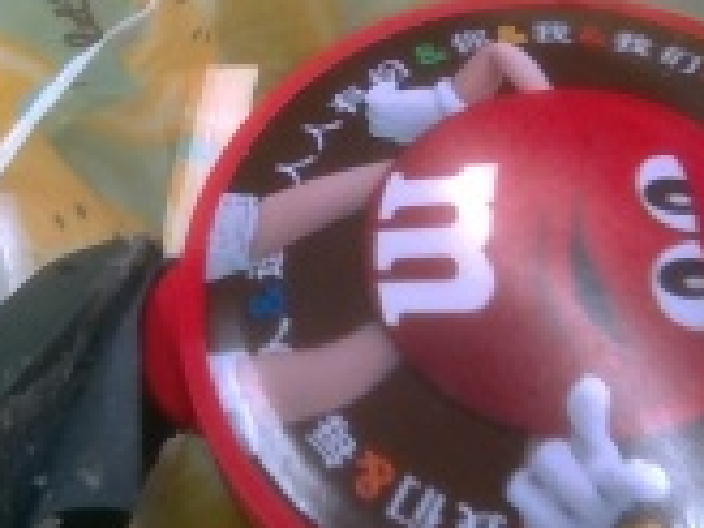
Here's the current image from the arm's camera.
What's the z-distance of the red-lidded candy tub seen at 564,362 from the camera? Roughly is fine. 6 centimeters.
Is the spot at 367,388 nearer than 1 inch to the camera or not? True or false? False.
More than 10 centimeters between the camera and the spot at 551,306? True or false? False.
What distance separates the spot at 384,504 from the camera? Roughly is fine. 6 centimeters.
